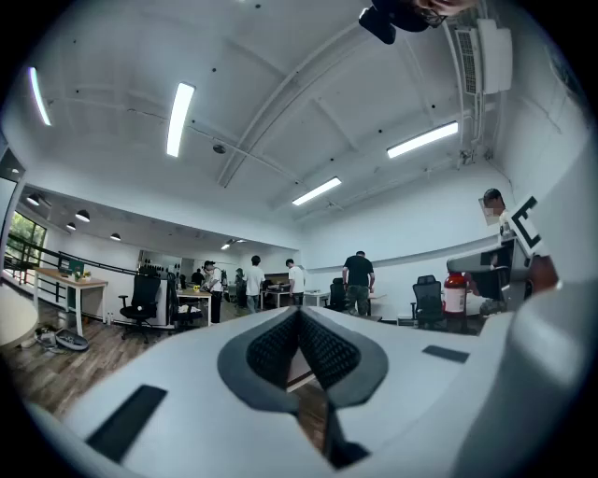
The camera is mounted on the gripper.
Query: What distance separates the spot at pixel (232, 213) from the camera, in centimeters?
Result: 337.5 centimeters, roughly.
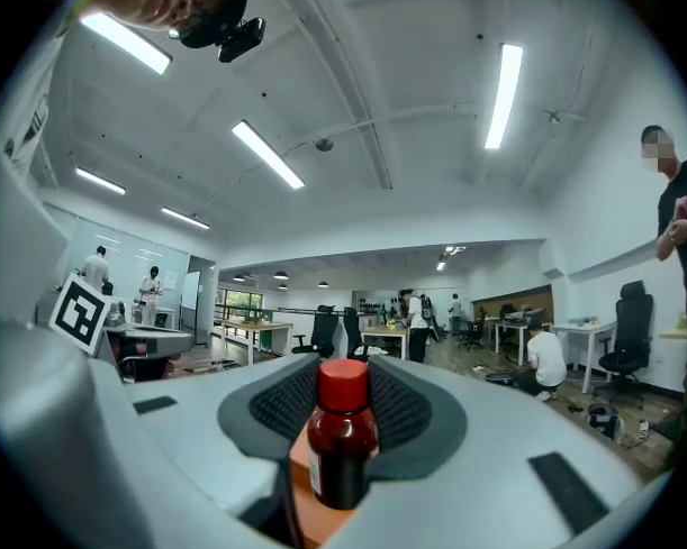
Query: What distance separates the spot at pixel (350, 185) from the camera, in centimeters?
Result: 322.8 centimeters, roughly.
